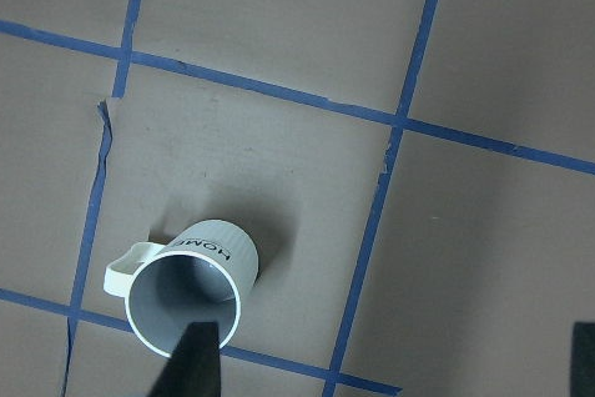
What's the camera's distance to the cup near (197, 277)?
51.9 centimetres
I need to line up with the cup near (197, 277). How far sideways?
14.8 centimetres left
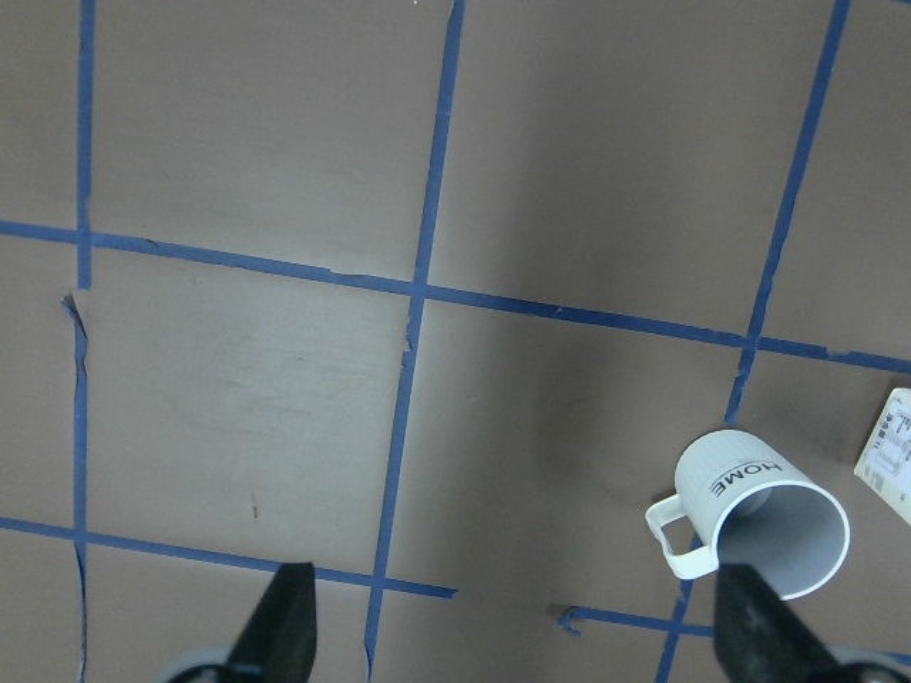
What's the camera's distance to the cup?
48.2 centimetres
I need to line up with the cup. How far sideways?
20.3 centimetres right
